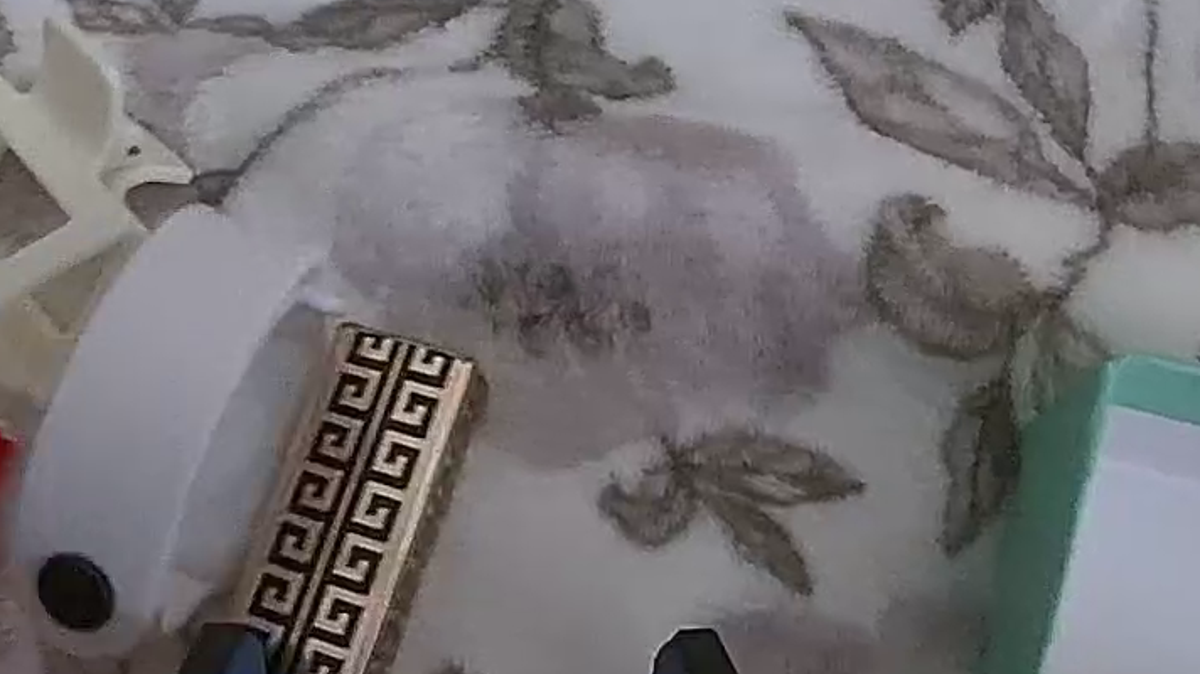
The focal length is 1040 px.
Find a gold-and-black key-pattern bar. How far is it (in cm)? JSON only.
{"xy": [373, 540], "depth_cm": 13.8}
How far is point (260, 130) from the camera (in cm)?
16.6
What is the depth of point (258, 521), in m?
0.139
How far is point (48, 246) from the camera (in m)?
0.143
